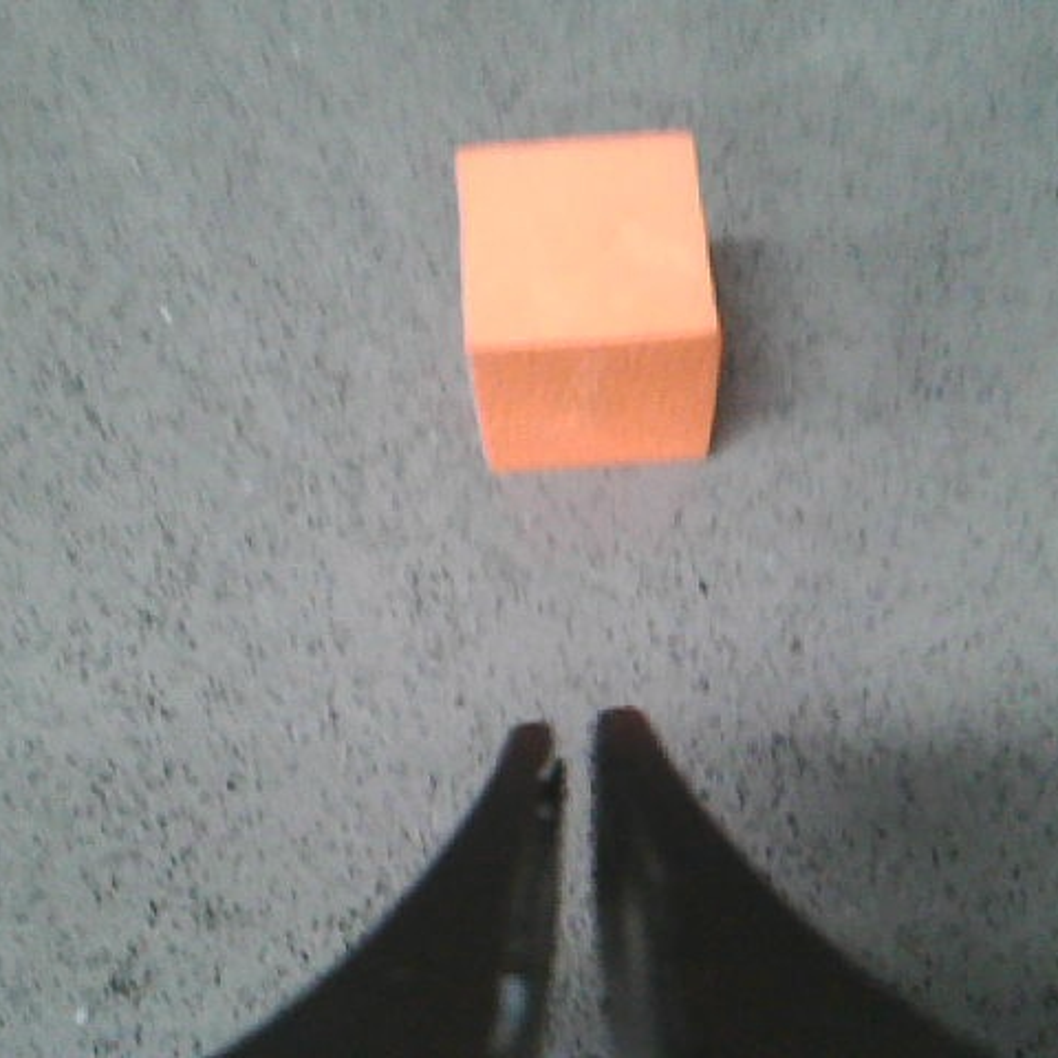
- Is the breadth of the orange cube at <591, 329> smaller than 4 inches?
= yes
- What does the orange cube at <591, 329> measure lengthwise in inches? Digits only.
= 3.2
